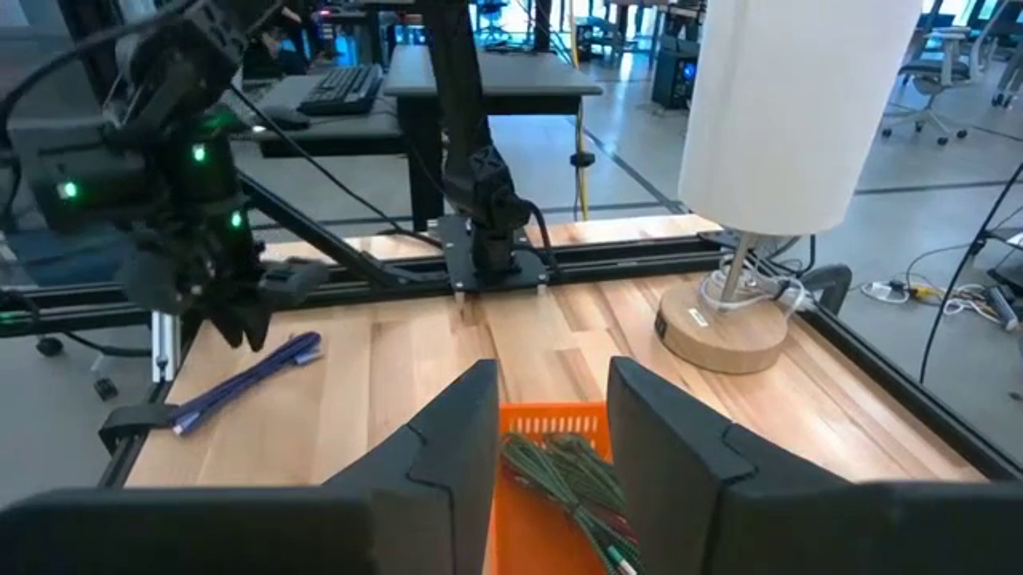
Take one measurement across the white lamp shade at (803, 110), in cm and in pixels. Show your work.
Actual size ≈ 14.7 cm
Edges: (696, 93), (876, 123)
Size in the image = √((876 - 696)² + (123 - 93)²) = 182 px
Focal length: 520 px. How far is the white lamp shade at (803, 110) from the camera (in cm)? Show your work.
Depth = focal length × actual size / size in the image = 520 × 14.7 / 182 = 42.0 cm
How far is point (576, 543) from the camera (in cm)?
38.0
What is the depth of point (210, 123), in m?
0.386
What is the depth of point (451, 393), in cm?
8.5
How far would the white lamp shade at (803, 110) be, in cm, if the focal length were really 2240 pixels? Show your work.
Depth = focal length × actual size / size in the image = 2240 × 14.7 / 182 = 180.9 cm
